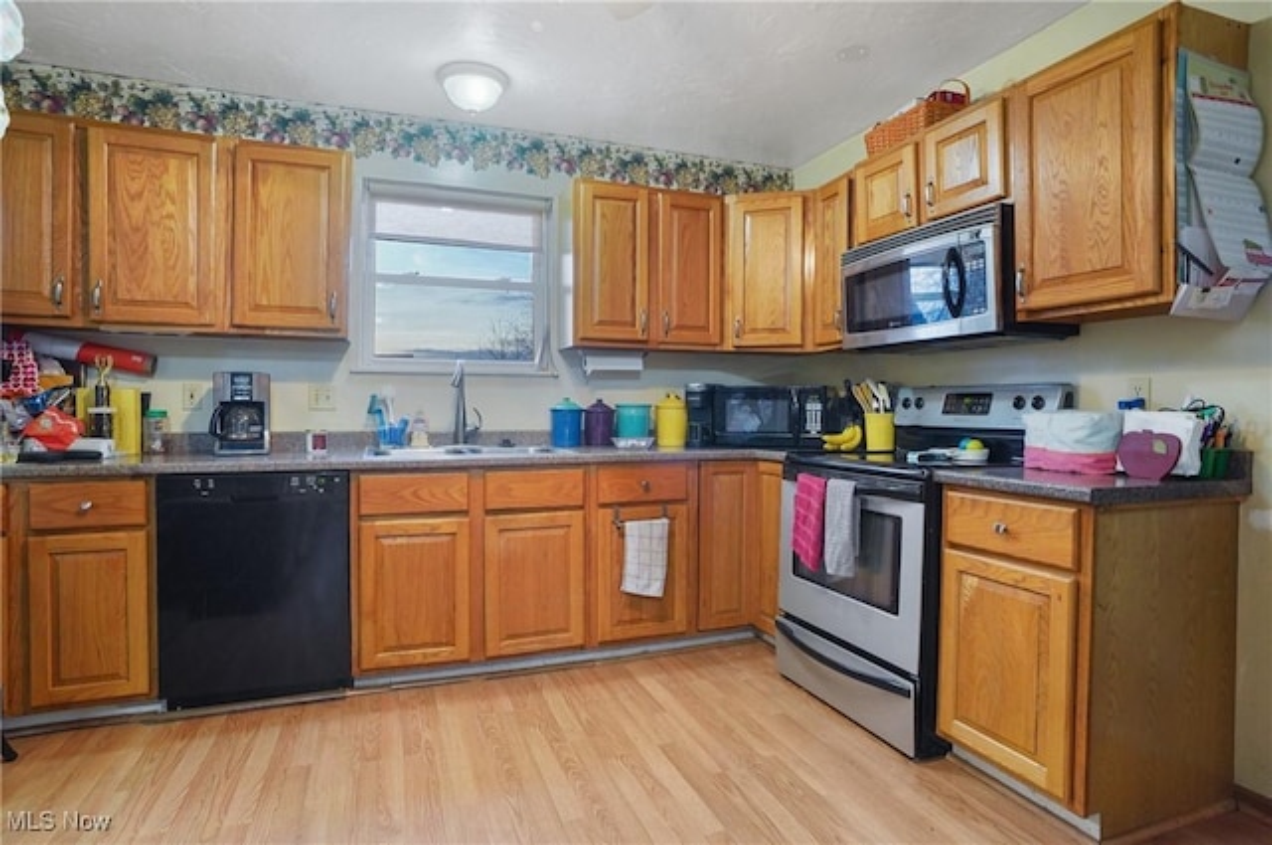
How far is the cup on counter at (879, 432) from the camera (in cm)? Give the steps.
Endpoints: (879, 411), (879, 453)
True span ≈ 17.8 cm
Span in pixels = 453 - 411 = 42 px
Focal length ≈ 670 px
Distance = focal length × true span / span in pixels = 670 × 17.8 / 42 = 284.0 cm
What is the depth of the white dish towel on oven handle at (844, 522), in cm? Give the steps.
Endpoints: (842, 478), (840, 578)
True span ≈ 34.4 cm
Span in pixels = √((842 - 840)² + (578 - 478)²) = 100 px
Distance = focal length × true span / span in pixels = 670 × 34.4 / 100 = 230.5 cm
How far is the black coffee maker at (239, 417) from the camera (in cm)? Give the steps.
Endpoints: (237, 371), (237, 454)
True span ≈ 33.5 cm
Span in pixels = 454 - 371 = 83 px
Distance = focal length × true span / span in pixels = 670 × 33.5 / 83 = 270.4 cm
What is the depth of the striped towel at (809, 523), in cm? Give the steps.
Endpoints: (810, 473), (807, 571)
True span ≈ 36.0 cm
Span in pixels = √((810 - 807)² + (571 - 473)²) = 98 px
Distance = focal length × true span / span in pixels = 670 × 36.0 / 98 = 246.1 cm
